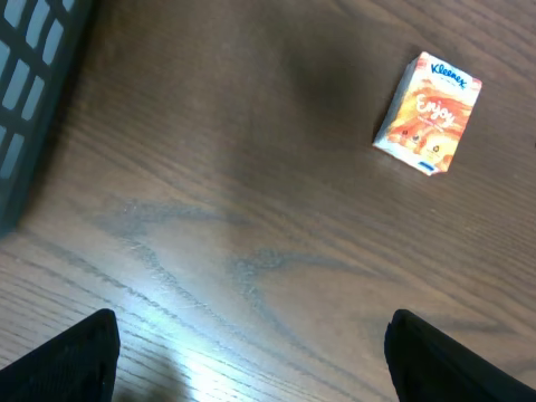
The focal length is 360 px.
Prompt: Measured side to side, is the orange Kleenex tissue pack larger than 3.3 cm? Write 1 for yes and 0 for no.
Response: 1

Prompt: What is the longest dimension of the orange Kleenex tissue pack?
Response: ~7.5 cm

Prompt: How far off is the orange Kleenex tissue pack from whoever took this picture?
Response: ~24.9 cm

